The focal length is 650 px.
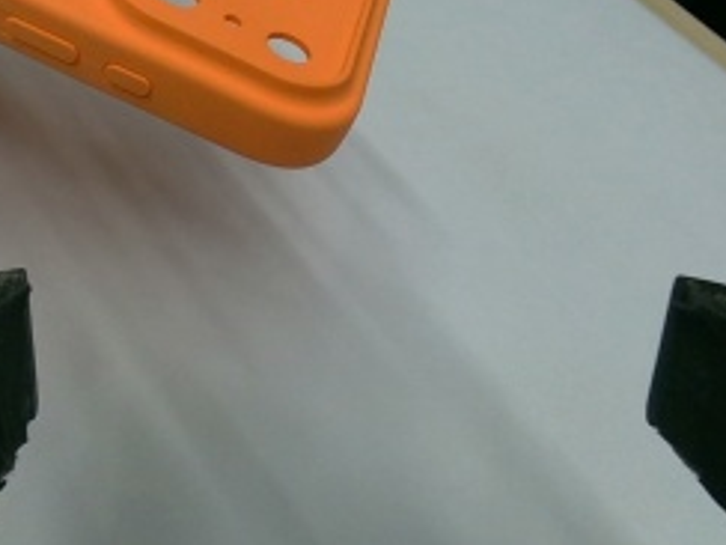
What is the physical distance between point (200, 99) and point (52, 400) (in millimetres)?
73

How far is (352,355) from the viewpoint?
164mm

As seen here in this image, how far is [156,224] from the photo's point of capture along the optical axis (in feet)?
0.532

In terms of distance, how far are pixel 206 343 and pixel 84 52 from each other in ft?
0.246

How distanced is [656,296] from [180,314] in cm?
15.3

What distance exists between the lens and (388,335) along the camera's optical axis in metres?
0.172

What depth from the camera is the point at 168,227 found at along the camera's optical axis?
163 millimetres

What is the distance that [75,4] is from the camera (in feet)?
0.309

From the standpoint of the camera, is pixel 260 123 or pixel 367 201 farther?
pixel 367 201

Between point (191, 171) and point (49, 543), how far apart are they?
100mm

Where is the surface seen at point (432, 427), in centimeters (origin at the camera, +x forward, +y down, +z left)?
(16.2, 3.8, -1.6)

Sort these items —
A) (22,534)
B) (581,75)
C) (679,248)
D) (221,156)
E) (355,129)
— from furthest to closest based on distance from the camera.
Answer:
1. (581,75)
2. (679,248)
3. (355,129)
4. (221,156)
5. (22,534)

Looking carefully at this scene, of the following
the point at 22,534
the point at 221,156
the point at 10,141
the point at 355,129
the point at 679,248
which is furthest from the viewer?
the point at 679,248

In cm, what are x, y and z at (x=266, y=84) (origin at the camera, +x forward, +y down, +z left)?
(10.6, -3.1, 1.6)

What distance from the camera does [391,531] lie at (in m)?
0.145

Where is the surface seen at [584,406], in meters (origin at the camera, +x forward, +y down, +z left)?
(0.184, 0.036, -0.058)

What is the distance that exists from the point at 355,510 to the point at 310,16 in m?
0.103

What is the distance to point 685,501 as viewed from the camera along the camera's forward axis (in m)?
0.180

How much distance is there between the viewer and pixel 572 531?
16.3cm

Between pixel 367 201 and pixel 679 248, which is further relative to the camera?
pixel 679 248

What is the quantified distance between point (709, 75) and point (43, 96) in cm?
29.9

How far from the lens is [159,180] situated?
0.556ft

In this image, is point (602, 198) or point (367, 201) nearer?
point (367, 201)
